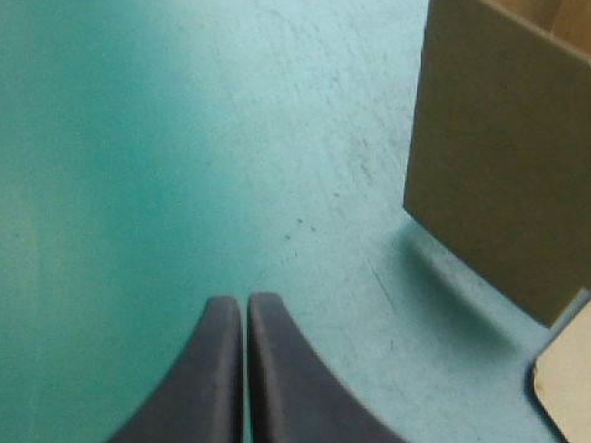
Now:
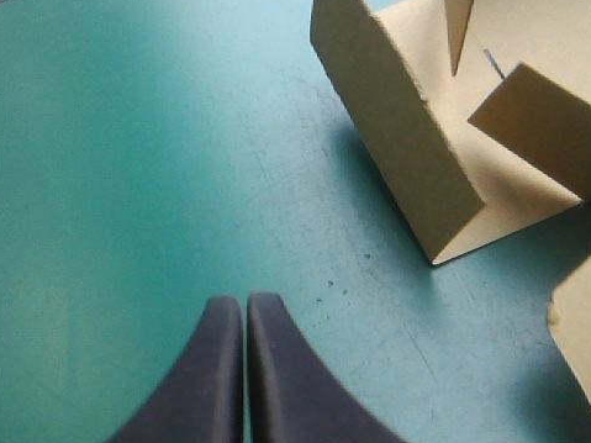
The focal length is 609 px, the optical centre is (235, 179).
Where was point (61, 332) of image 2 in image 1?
[31, 265]
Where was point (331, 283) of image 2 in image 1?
[300, 221]
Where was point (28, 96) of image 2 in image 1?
out of view
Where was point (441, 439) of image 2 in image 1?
[398, 368]
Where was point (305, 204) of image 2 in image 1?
[276, 142]
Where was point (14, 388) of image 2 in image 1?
out of view
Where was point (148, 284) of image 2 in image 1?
[119, 219]
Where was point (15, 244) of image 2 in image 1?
out of view
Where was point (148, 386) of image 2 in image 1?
[120, 318]
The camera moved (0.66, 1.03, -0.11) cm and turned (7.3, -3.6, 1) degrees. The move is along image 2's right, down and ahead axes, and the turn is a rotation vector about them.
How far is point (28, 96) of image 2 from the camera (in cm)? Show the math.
Match in image 1: out of view, so can't triangulate
Estimated depth ≈ 56.0 cm
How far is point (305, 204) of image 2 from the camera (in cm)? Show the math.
Match in image 1: (276, 142)
Lens distortion: small
Without the rotation = (276, 142) rotated by (-7.3, 3.6, -1) degrees = (315, 219)
Shift in y = 219 - 204 = 15 px
Pixels from centre = 219 - 179 = 40 px
Depth = (focal length * move down - pixels from centre * move ahead) / shift = (609 * 1.03 - 40 * (-0.11)) / 15 = (627.27 - (-4.4)) / 15 = 631.67 / 15 = 42.1 cm
